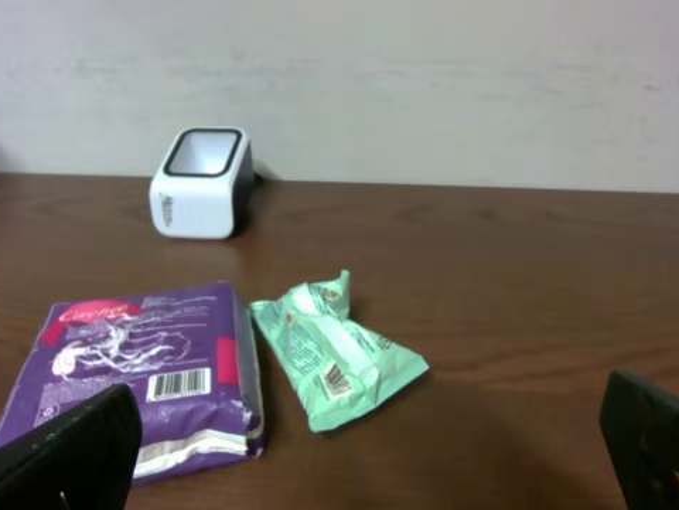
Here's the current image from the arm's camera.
farther from viewpoint the spot at (x=650, y=183) vs the spot at (x=584, y=350): the spot at (x=650, y=183)
the spot at (x=256, y=70) camera range: 55.6 centimetres
the spot at (x=135, y=78) distance from viewpoint: 58.2 centimetres
the spot at (x=304, y=140) camera range: 59.3 centimetres
